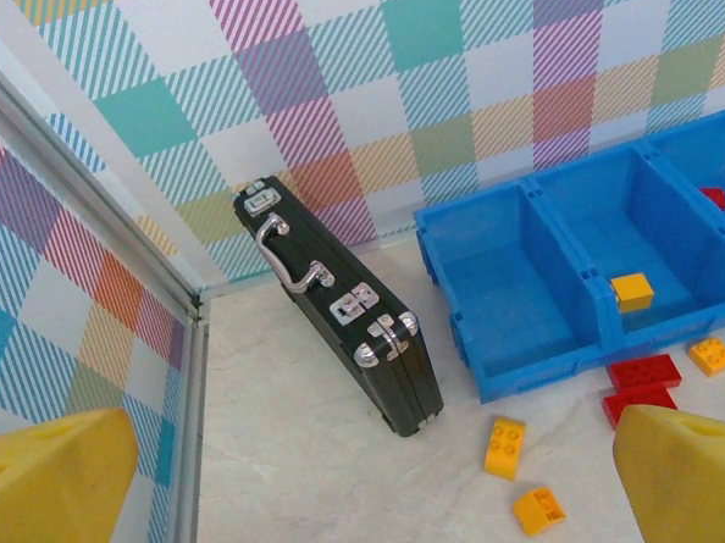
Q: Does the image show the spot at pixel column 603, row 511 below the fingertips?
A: Yes.
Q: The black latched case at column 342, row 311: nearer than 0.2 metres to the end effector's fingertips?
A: No.
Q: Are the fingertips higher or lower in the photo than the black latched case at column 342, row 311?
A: Lower.
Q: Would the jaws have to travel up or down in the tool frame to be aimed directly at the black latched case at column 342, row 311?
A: Down.
